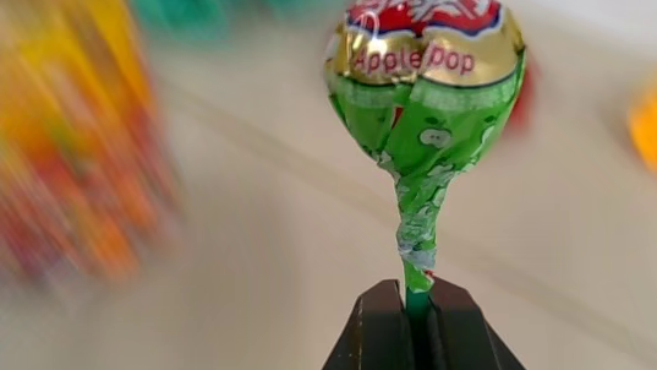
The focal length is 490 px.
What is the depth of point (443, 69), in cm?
7.6
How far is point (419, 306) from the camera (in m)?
0.084
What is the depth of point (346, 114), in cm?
8.2
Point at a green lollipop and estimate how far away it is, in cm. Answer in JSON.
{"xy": [423, 76], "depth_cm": 7.6}
